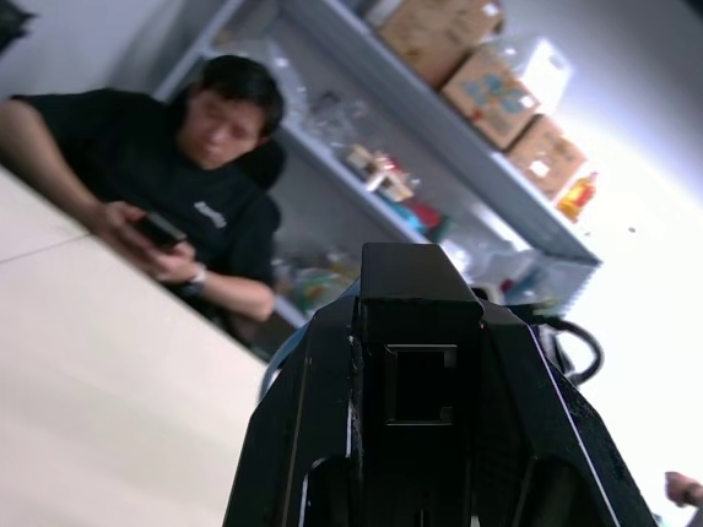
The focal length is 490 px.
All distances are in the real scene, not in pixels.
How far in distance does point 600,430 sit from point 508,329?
0.02 metres

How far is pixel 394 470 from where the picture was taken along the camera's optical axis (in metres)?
0.08

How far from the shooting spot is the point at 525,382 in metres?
0.07

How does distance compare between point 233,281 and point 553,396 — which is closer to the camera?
point 553,396

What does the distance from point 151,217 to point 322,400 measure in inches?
32.84

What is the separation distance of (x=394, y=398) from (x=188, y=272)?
0.84 metres

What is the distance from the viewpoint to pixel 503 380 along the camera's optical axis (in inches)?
2.66

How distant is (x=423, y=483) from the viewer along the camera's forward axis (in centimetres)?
8.1

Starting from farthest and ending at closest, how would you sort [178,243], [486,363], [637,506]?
[178,243] > [486,363] > [637,506]

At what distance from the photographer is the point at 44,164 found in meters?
0.87

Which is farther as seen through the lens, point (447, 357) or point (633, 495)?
point (447, 357)

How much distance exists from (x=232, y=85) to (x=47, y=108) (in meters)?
0.35

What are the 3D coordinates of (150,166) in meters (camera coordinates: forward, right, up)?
(0.992, -0.404, 0.196)

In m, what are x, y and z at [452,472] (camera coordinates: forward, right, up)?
(0.081, 0.017, -0.035)

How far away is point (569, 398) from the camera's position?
66 mm

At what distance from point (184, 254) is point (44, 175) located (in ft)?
0.93

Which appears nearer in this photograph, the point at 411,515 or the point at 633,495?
the point at 633,495

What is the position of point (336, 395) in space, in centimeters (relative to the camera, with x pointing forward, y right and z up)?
(6.4, -0.2, -1.7)

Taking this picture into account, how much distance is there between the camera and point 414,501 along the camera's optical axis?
8.2cm

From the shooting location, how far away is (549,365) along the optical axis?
70 millimetres

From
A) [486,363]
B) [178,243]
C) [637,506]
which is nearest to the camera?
[637,506]

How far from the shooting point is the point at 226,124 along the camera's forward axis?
968 mm

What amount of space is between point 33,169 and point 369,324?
976mm
